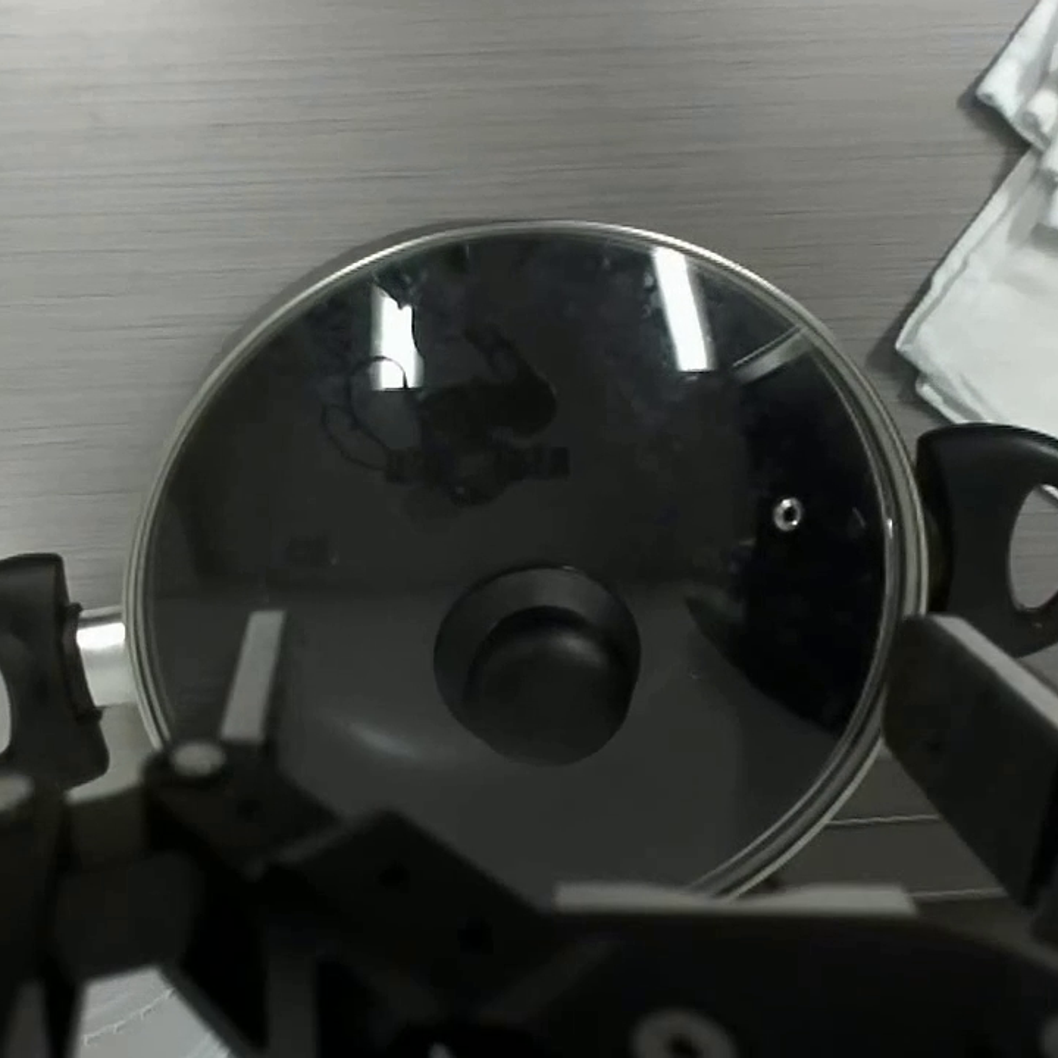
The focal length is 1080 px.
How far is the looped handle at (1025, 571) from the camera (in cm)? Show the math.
True size ≈ 7.2 cm
Edges: (1010, 426), (1034, 653)
Size in the image = √((1034 - 1010)² + (653 - 426)²) = 228 px
Depth = focal length · true size / size in the image = 1080 · 7.2 / 228 = 34.1 cm
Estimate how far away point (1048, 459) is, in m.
0.32
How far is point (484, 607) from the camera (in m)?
0.30
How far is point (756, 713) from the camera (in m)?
0.33
